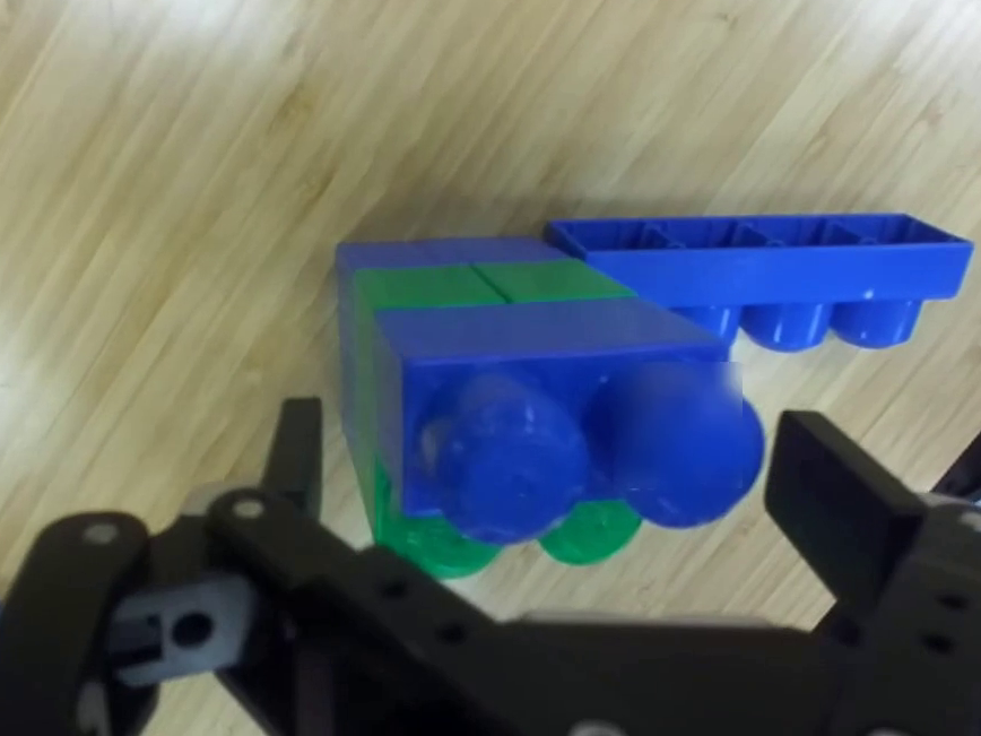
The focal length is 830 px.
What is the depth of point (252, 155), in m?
0.242
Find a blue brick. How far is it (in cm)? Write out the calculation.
Location: (788, 276)
Opposite edges: (759, 216), (761, 344)
Span in pixels = √((761 − 759)² + (344 − 216)²) = 128 px
Real span ≈ 4.1 cm
Depth = focal length × real span / span in pixels = 830 × 4.1 / 128 = 26.6 cm
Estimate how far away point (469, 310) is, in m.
0.179
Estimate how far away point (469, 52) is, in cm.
24.4
